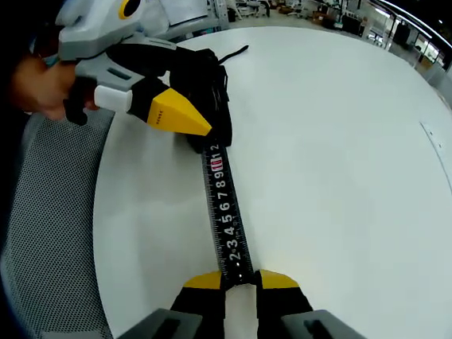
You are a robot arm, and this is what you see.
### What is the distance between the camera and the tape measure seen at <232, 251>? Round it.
12 cm

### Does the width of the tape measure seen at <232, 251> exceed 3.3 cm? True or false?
False

